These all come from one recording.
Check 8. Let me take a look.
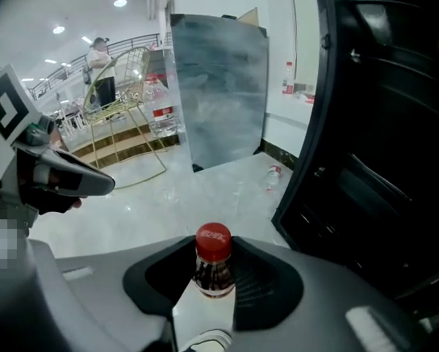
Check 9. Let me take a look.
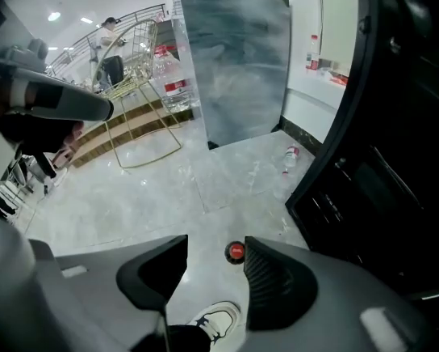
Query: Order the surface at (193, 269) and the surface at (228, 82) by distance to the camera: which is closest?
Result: The surface at (193, 269)
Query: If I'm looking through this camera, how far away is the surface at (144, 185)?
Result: Around 0.629 m
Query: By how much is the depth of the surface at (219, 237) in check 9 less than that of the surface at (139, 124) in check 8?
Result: 0.746 m
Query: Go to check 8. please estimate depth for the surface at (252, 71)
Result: Around 0.556 m
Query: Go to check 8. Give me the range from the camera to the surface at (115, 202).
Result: Around 0.575 m
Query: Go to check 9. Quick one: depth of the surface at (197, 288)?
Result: Around 0.325 m
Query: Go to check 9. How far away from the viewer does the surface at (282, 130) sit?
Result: Around 0.838 m
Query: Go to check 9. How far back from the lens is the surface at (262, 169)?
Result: Around 0.628 m
